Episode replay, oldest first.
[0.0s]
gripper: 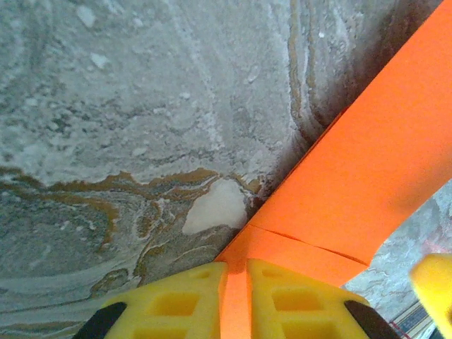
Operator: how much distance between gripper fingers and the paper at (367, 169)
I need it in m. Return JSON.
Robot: {"estimate_m": 0.063}
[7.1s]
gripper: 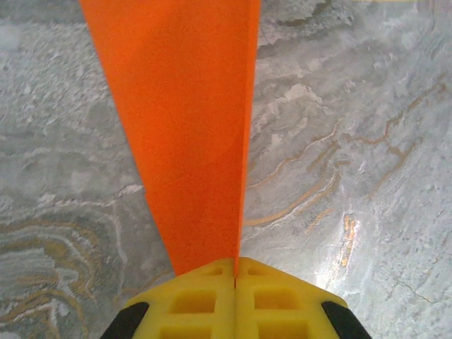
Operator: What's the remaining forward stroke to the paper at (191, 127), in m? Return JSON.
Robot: {"estimate_m": 0.051}
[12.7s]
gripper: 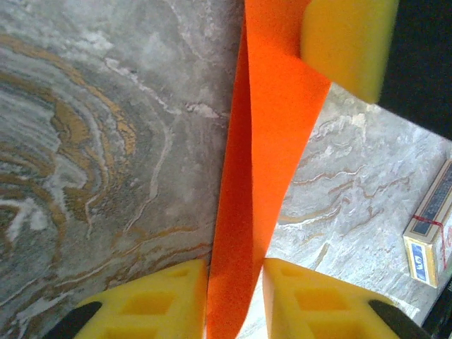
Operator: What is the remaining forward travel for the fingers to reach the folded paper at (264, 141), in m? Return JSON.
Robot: {"estimate_m": 0.020}
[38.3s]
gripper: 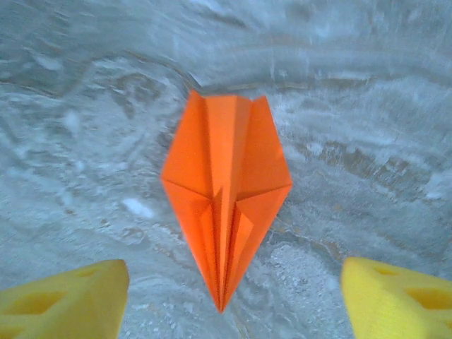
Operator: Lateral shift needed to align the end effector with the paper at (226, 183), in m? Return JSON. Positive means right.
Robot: {"right_m": -0.006}
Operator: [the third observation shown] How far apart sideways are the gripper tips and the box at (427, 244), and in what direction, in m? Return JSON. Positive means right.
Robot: {"right_m": 0.136}
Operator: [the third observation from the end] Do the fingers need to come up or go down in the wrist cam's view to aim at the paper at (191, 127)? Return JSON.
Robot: {"estimate": "up"}
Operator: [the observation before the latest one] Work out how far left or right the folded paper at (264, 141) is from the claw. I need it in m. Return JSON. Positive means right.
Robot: {"right_m": 0.010}
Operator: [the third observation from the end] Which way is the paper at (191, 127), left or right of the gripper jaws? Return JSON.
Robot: {"estimate": "left"}
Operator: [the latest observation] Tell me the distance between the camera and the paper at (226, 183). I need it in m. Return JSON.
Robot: {"estimate_m": 0.236}
